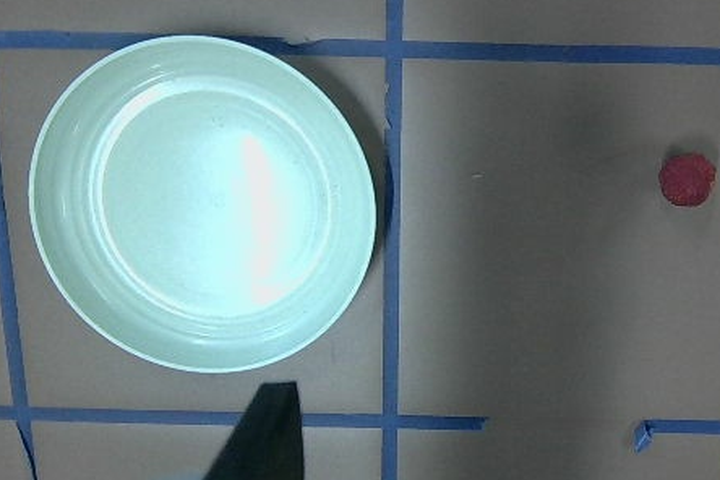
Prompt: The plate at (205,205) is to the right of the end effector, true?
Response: No

